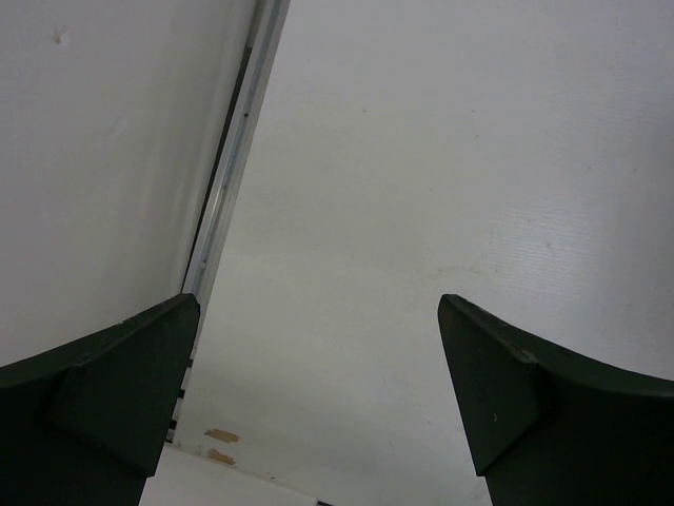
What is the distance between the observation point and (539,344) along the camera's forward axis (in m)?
0.10

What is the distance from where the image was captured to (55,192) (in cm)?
27.4

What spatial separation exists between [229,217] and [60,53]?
0.17m

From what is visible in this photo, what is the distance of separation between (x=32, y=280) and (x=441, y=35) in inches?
15.17

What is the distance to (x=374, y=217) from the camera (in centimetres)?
36.1

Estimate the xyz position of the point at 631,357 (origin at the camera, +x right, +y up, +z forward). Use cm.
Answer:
(22.3, -7.6, 31.2)

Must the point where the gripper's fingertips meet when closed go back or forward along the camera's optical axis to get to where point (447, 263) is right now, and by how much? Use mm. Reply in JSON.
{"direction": "forward", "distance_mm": 196}

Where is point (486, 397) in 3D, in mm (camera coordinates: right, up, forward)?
(38, -36, 105)

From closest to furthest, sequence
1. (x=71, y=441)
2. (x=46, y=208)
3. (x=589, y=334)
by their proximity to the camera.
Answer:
1. (x=71, y=441)
2. (x=46, y=208)
3. (x=589, y=334)

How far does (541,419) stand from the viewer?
77 mm

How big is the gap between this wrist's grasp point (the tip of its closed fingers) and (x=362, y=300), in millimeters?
205

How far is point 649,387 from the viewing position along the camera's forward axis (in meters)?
0.07

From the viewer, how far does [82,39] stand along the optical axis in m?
0.27

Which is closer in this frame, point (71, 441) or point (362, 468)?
point (71, 441)

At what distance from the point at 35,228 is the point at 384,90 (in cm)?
29.7

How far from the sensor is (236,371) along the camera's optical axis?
361 millimetres

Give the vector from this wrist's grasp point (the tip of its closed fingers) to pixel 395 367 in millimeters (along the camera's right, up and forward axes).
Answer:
(52, -73, 190)

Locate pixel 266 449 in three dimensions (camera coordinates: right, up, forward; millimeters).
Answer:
(-62, -161, 346)

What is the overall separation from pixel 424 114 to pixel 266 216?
0.17m

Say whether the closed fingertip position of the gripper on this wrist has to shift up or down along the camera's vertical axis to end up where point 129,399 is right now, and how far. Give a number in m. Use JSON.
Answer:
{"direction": "down", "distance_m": 0.017}

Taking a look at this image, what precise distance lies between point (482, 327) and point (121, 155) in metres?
0.32

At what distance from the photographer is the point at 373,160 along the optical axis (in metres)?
0.37

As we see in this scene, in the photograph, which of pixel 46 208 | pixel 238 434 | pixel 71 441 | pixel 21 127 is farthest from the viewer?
pixel 238 434

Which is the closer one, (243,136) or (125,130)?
(125,130)

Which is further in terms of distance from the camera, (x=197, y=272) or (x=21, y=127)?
(x=197, y=272)

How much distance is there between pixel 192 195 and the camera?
43.4 cm

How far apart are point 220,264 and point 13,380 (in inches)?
12.28
